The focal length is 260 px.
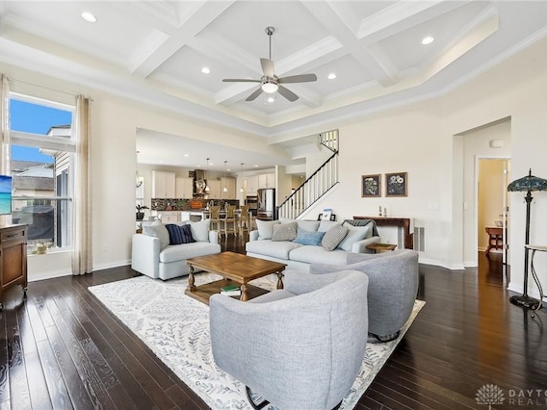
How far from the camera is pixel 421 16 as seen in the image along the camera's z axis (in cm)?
315

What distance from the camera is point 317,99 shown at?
5.89 meters

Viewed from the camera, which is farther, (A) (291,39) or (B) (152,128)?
(B) (152,128)

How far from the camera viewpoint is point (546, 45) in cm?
326

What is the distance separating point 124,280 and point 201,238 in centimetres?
144

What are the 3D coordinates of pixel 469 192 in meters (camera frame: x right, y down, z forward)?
(3.86, -0.26, 5.09)

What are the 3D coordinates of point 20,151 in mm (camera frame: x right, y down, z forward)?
(-3982, -843, 4097)

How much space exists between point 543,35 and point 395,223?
3.36 metres

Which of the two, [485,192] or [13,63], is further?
[485,192]

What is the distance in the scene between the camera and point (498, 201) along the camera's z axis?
627cm

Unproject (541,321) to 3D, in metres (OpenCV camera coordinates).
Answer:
(2.81, 1.23, 2.71)

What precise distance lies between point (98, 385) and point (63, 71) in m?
4.67

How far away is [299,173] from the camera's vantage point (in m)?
10.4

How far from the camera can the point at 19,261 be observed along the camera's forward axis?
11.1 feet

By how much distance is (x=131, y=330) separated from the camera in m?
2.54

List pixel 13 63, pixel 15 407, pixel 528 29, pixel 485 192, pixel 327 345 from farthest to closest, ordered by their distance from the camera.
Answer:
pixel 485 192 > pixel 13 63 > pixel 528 29 > pixel 15 407 > pixel 327 345

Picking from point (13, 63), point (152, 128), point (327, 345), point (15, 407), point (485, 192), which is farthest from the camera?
point (485, 192)

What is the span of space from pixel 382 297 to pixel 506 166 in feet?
18.3

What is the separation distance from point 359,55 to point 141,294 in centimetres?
474

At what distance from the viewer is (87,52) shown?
4.10 metres

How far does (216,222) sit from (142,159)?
140 inches

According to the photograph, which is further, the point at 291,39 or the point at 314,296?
the point at 291,39

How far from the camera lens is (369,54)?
400cm
